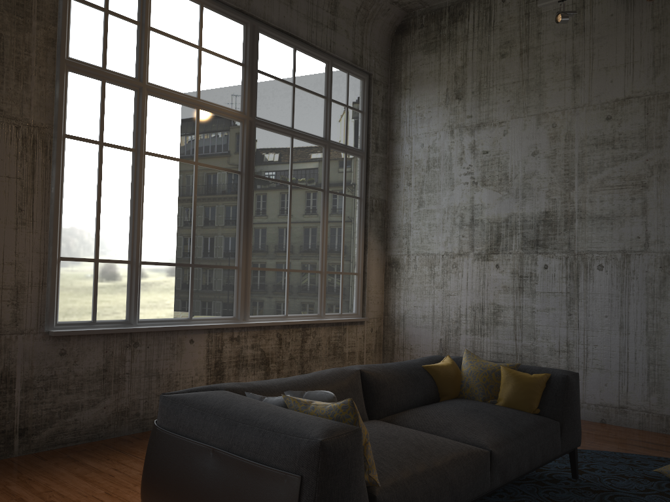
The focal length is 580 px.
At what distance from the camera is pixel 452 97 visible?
25.1 ft

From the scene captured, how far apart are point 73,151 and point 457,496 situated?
4082 millimetres

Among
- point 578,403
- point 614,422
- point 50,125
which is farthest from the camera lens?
point 614,422

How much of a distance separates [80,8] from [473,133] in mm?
4682

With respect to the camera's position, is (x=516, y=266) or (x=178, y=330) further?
(x=516, y=266)

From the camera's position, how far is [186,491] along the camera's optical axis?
9.01 ft

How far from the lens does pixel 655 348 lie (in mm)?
5987

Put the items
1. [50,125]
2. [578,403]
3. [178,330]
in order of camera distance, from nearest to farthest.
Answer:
1. [578,403]
2. [50,125]
3. [178,330]

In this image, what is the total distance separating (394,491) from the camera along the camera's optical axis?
2.67m

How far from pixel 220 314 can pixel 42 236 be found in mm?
1990

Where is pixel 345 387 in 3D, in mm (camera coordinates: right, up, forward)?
(65, -763, 3738)

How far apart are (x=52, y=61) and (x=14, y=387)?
104 inches

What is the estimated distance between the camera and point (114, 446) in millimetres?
4881

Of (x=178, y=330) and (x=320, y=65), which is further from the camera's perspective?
(x=320, y=65)

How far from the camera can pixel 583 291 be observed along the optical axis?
21.3 ft

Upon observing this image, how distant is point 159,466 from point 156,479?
0.07 m

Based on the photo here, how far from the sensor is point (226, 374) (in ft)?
20.1

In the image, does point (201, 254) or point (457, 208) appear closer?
point (201, 254)

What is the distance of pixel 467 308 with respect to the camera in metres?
7.39

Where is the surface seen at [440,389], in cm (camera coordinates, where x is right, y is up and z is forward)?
(80, -91, 443)

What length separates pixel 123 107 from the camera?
17.3ft

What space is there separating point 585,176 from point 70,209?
5327 millimetres

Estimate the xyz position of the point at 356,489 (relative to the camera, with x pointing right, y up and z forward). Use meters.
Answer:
(0.09, -0.91, 2.39)
